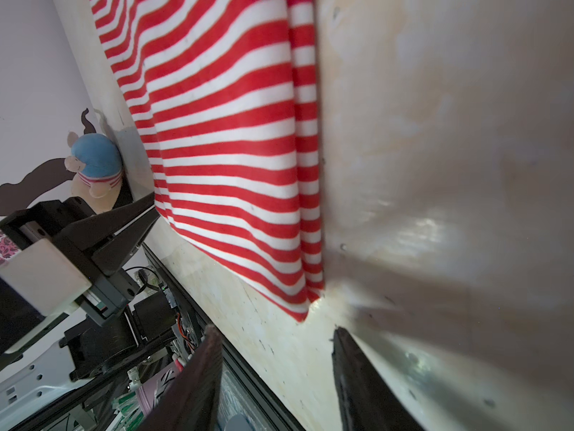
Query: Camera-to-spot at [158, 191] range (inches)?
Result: 8.0 in
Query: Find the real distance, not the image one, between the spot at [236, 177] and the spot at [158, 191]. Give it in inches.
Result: 5.3 in
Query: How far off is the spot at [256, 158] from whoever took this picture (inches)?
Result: 3.4 in
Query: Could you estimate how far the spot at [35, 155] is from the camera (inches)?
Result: 20.7 in
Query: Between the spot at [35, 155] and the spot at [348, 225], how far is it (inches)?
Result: 29.6 in
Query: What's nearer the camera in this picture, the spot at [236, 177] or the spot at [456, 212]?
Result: The spot at [456, 212]
